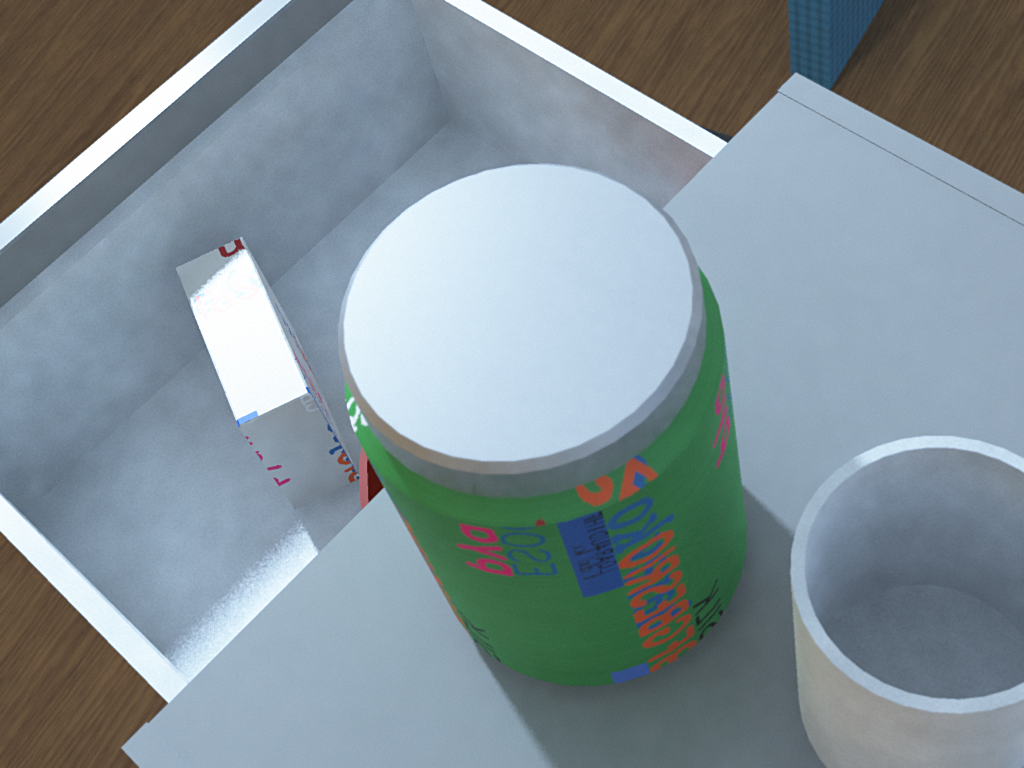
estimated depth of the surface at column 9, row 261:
56.2 centimeters
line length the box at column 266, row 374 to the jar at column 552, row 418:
26.2 centimeters
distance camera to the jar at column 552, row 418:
31.7 centimeters
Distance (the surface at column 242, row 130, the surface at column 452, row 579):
28.7 centimeters
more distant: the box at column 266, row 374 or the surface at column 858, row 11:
the surface at column 858, row 11
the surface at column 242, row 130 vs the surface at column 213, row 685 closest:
the surface at column 213, row 685
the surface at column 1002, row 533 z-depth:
36.9 centimeters
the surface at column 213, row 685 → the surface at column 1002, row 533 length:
22.3 centimeters
